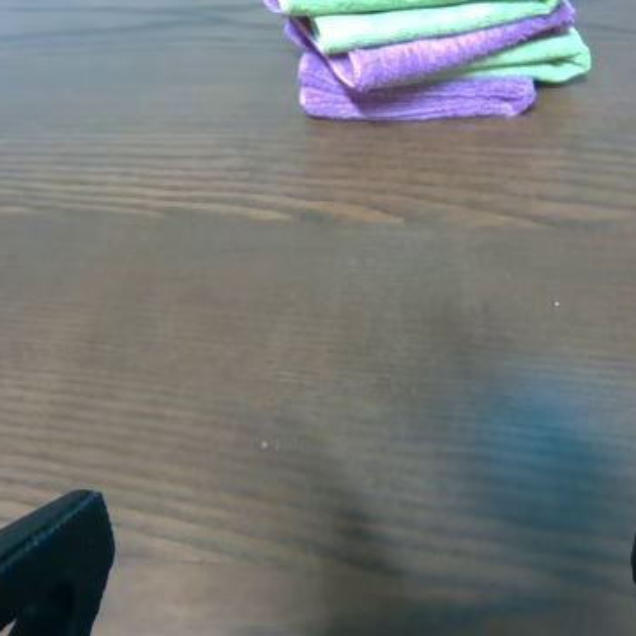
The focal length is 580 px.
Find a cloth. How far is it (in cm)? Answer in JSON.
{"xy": [493, 96], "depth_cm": 35.9}
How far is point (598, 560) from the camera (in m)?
0.195
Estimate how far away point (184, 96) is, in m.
0.411
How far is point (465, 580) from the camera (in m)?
0.195
